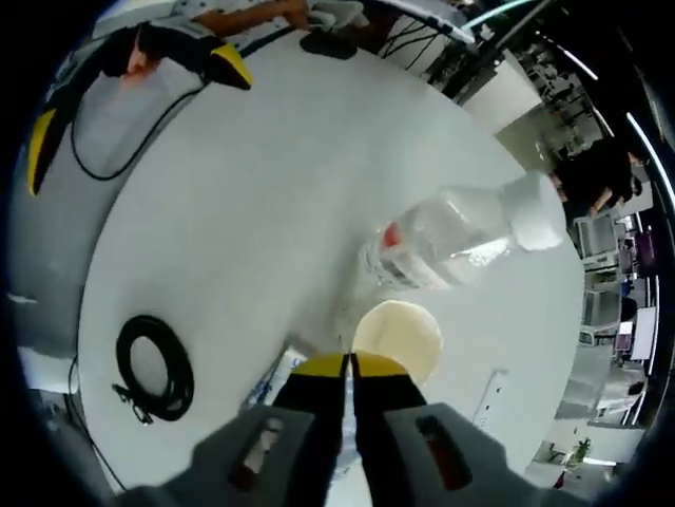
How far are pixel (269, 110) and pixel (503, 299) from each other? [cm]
approximately 42 cm
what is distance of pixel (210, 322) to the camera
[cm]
approximately 17 cm
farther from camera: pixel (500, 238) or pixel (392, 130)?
pixel (392, 130)
